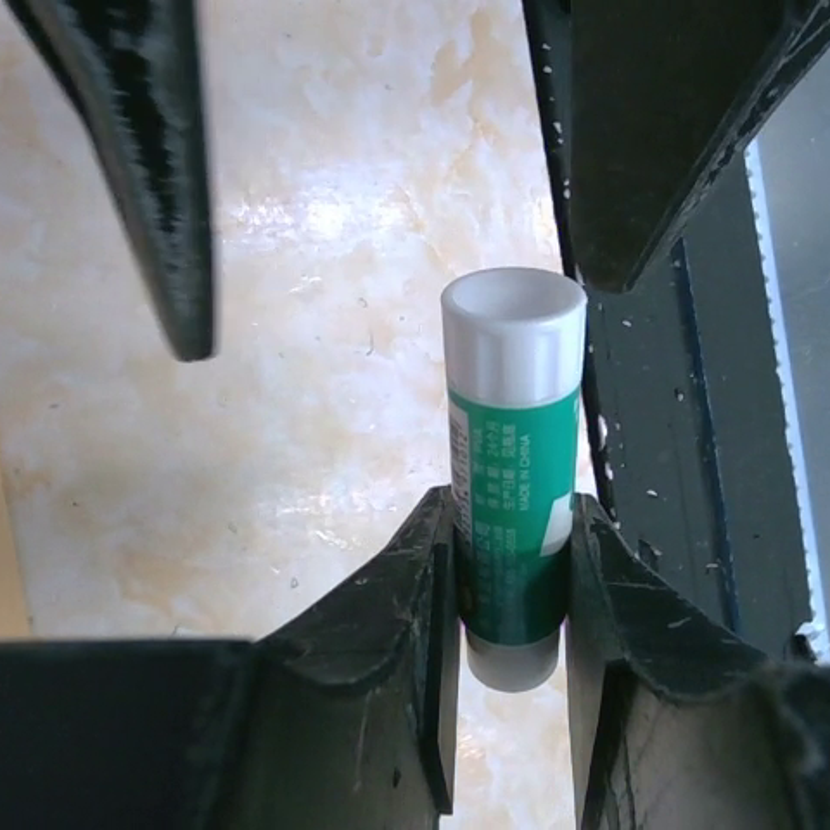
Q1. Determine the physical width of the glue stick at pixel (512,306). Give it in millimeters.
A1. 17 mm

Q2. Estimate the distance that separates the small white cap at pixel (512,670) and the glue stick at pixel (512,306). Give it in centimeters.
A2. 6.6 cm

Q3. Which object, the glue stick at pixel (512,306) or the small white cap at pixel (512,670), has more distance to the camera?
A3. the small white cap

